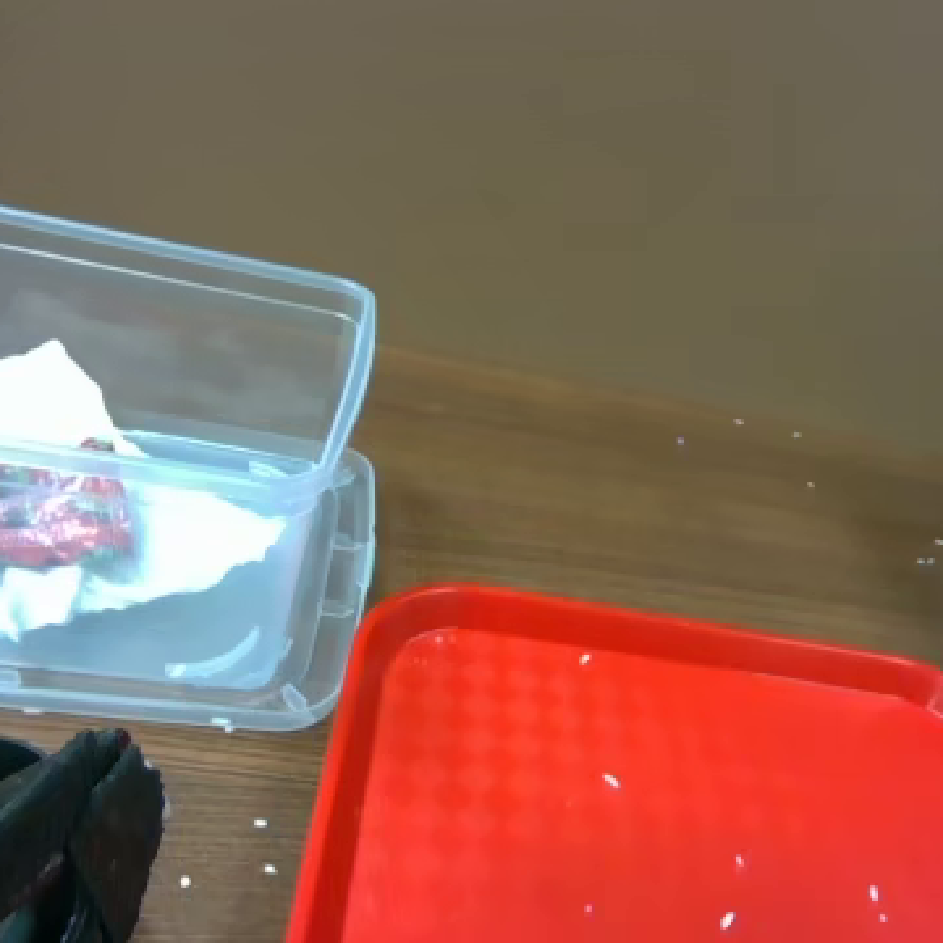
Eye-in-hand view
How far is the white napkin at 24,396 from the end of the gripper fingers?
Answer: 356 millimetres
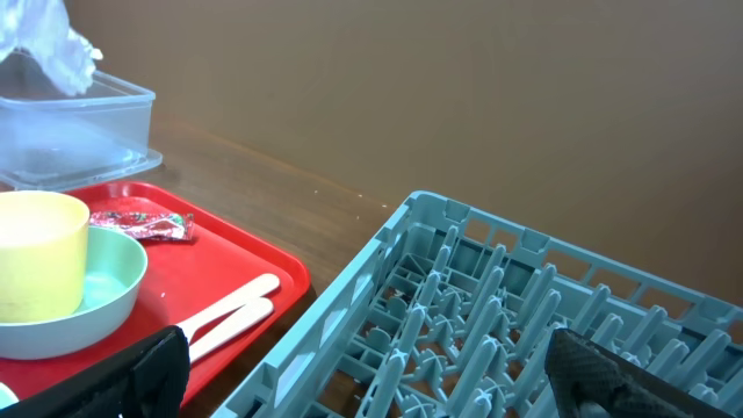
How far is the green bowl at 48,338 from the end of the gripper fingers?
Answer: 262 millimetres
